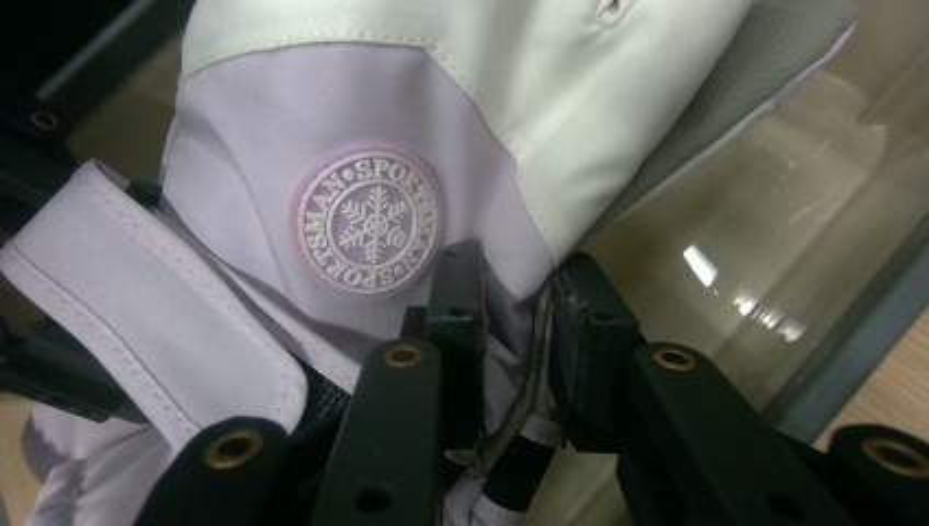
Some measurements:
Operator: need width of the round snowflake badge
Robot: ~2.5 cm.
